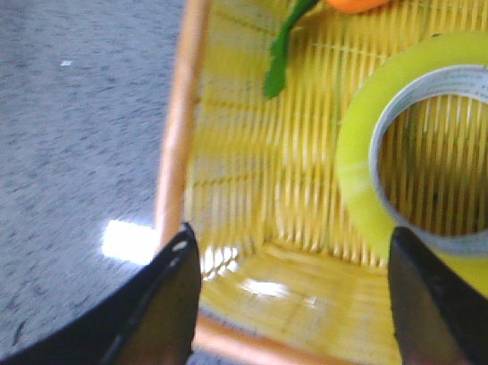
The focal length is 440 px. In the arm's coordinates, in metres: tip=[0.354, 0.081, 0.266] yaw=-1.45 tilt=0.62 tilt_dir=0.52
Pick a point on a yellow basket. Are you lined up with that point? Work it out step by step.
Yellow basket: at (292, 276)
Where the gripper would land if lowered straight down: (356, 244)
Gap right in the picture ~ -0.031 m
Gap up in the picture ~ -0.014 m
Picture right, in the arm's axes = (cos(yaw), sin(yaw)) = (cos(-1.45), sin(-1.45)) = (0.121, -0.993)
Picture up, in the arm's axes = (-sin(yaw), cos(yaw)) = (0.993, 0.121)
Move = gap right * picture right + gap up * picture up = -0.031 * (0.121, -0.993) + (-0.014) * (0.993, 0.121) = (-0.018, 0.029) m
New position = tip + move = (0.354, 0.081) + (-0.018, 0.029) = (0.336, 0.110) m
Length of the move = sqrt((-0.018)**2 + 0.029**2) = 0.034 m
Lined up (within 0.02 m)? 0.034 >= 0.02, so no
